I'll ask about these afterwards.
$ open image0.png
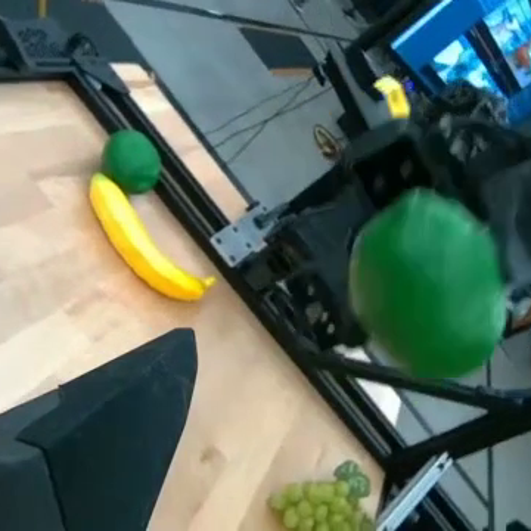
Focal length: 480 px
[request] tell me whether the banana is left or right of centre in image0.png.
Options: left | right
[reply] left
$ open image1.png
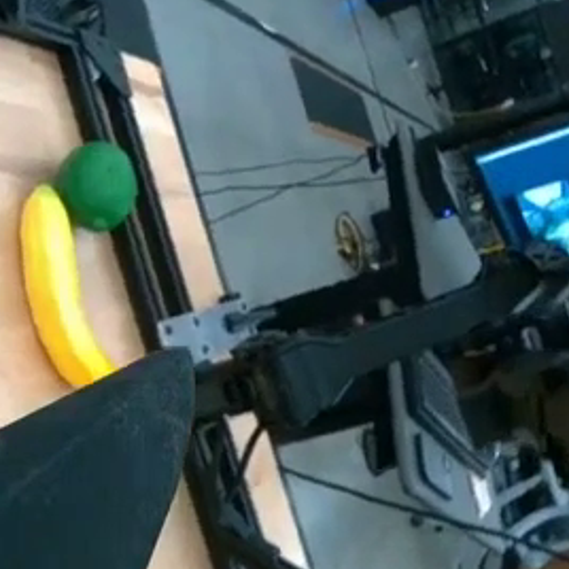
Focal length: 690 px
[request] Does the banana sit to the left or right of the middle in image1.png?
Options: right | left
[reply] left
